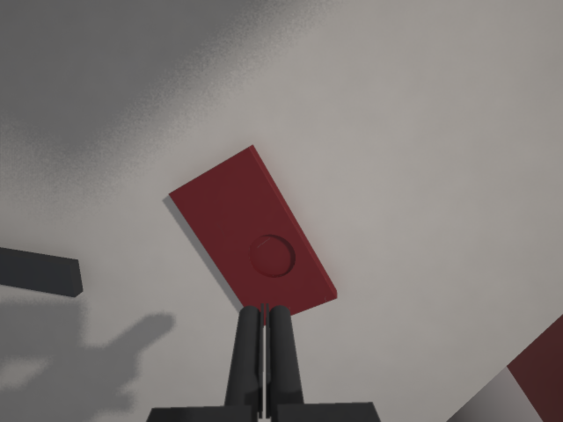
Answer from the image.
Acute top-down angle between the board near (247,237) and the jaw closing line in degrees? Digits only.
59

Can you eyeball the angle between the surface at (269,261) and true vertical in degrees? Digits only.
90

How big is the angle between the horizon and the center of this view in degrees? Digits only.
69

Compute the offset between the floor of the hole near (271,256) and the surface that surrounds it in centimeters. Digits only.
0.3

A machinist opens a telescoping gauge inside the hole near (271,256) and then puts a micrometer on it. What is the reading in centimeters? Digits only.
2.8

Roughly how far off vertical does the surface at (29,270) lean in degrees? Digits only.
90

